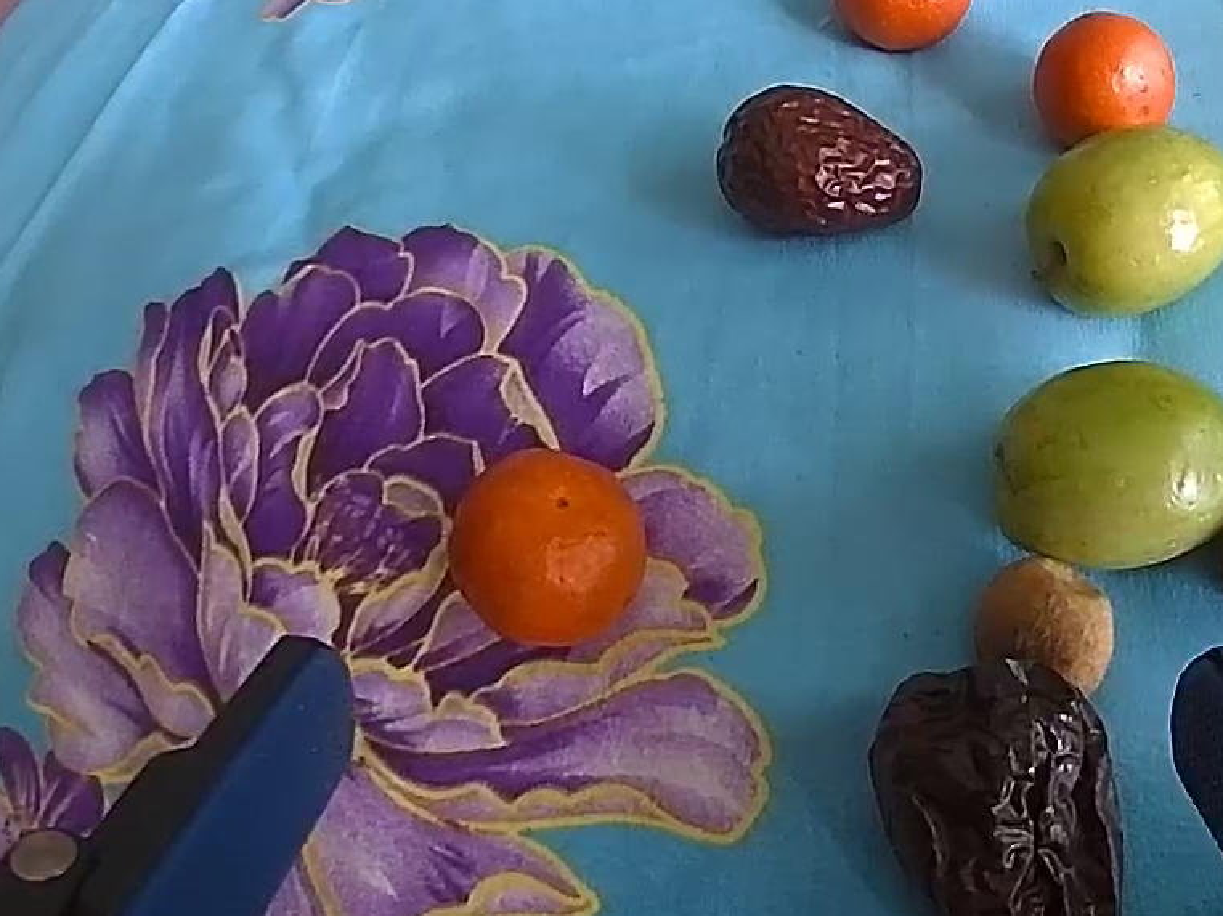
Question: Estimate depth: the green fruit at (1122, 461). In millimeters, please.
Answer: 154 mm or so.

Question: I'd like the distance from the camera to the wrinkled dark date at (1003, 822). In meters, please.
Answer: Roughly 0.128 m from the viewpoint.

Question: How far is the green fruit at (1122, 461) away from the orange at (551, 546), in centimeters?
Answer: Straight line: 9.6 cm.

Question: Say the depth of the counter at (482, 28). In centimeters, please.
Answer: Around 28.3 cm.

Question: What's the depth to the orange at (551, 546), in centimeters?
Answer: The camera is 16.1 cm from the orange at (551, 546).

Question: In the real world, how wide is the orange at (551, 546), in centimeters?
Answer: My estimate is 3.4 cm.

